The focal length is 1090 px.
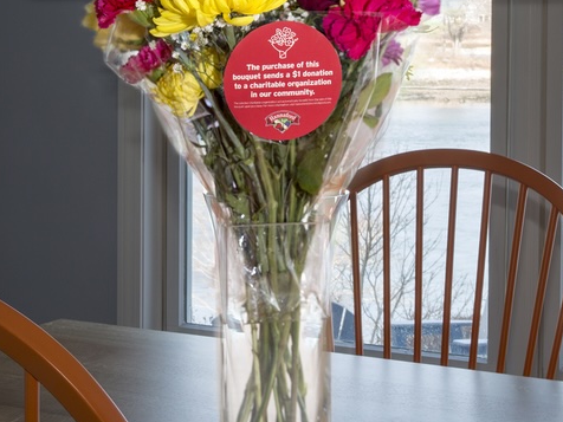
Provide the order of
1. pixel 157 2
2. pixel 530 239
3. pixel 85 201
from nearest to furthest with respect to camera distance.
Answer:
pixel 157 2
pixel 530 239
pixel 85 201

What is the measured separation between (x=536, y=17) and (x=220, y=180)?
5.45 feet

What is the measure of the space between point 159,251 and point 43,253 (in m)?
0.36

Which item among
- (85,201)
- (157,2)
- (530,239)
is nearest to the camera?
(157,2)

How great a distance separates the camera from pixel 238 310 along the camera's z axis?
1.12 m

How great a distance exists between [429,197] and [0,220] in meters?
1.30

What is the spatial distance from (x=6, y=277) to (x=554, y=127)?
5.42 ft

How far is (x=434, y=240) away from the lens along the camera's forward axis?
2777mm

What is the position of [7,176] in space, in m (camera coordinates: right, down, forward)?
(-0.79, -0.10, 3.21)

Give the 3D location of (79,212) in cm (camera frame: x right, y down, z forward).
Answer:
(-57, 0, 310)

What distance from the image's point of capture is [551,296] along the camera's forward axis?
104 inches

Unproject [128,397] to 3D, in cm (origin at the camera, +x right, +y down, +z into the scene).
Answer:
(-20, 24, 145)

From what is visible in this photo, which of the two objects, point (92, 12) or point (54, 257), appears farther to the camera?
point (54, 257)

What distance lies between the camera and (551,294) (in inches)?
104

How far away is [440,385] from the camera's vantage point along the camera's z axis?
4.89ft

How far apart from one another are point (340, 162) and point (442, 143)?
1660 mm

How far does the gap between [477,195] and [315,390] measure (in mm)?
1627

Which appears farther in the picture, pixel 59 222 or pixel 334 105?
pixel 59 222

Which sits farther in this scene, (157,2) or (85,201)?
(85,201)

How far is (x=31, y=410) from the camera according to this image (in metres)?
0.87

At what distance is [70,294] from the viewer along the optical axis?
3.15 meters

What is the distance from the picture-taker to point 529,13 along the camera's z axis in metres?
2.58

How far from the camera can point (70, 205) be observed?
3.11 m
